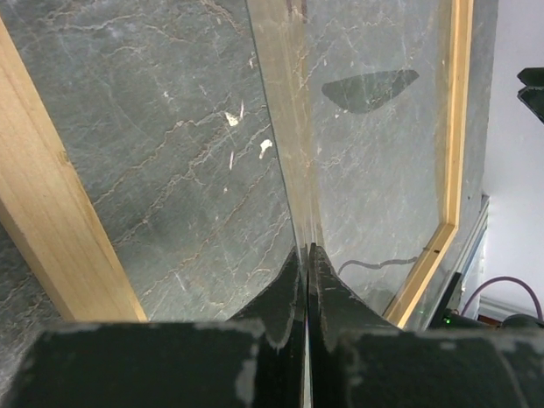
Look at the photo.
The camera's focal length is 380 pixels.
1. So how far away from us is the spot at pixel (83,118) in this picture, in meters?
Roughly 0.121 meters.
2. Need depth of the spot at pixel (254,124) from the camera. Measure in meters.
It's 0.176 meters away.
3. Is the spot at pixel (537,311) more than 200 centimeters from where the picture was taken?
no
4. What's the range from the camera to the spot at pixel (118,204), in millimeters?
134 millimeters from the camera.
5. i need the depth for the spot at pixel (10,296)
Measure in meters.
Depth: 0.115 meters.
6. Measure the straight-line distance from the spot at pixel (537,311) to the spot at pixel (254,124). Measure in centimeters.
Roughly 79.7 centimeters.
